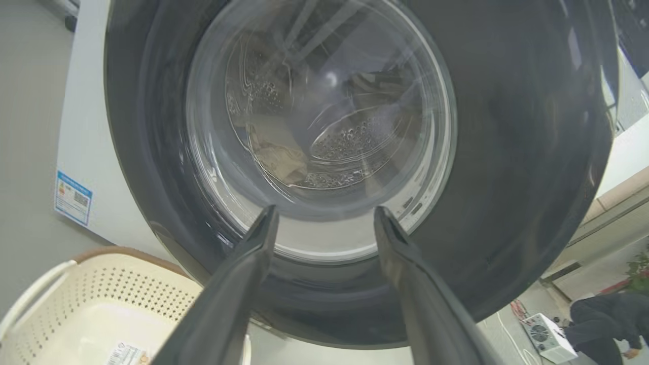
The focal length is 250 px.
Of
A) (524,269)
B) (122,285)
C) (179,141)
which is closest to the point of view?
(524,269)

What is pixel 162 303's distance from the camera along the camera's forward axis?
1.430 ft

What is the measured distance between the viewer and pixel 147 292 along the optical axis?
42.2 centimetres

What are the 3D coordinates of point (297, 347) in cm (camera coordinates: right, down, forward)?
(-6.2, 41.7, 59.2)

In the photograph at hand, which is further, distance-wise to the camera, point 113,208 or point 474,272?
point 113,208

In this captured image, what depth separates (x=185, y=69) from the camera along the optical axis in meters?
0.275

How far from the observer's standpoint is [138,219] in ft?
1.376

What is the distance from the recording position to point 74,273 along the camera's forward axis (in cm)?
32.9

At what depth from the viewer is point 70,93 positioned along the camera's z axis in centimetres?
31.3

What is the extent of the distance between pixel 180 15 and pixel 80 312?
487mm

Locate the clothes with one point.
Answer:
[274, 152]

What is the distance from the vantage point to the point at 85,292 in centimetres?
37.8

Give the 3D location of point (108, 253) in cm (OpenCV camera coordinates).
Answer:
(-32.2, 11.6, 35.9)

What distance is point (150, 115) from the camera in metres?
0.280

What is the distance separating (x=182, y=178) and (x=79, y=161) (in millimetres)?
203

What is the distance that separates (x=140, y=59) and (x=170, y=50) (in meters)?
0.030

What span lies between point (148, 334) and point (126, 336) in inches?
1.33

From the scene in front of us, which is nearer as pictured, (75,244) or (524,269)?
(524,269)
